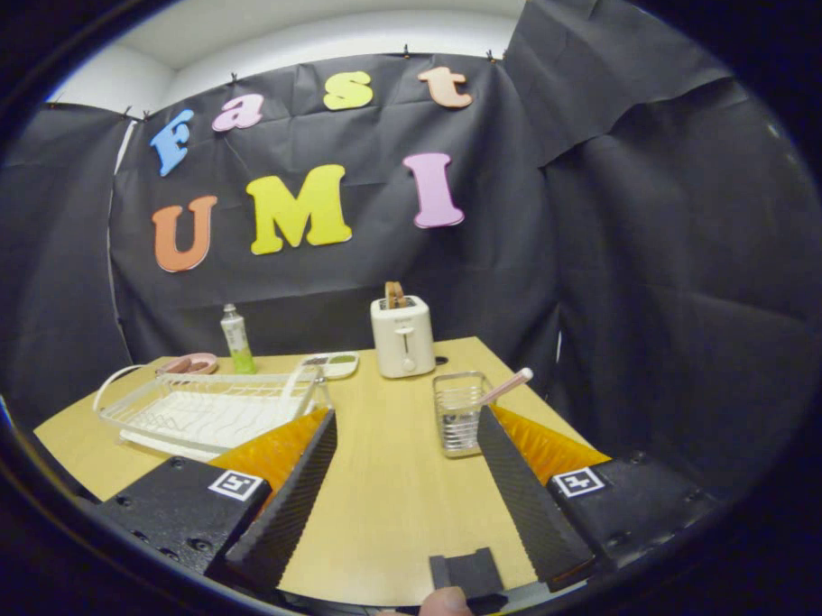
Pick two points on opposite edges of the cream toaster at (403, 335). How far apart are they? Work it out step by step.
Actual size ≈ 11.7 cm
Endpoints: (374, 340), (431, 332)
Apparent size = √((431 − 374)² + (340 − 332)²) = 58 px
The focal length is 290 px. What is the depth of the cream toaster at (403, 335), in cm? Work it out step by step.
Depth = focal length × actual size ÷ apparent size = 290 × 11.7 ÷ 58 = 58.5 cm
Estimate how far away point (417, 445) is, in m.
0.336
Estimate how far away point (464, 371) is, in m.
0.587
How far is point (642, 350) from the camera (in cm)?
54.8
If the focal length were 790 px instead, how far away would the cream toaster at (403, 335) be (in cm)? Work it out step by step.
Depth = focal length × actual size ÷ apparent size = 790 × 11.7 ÷ 58 = 159.4 cm
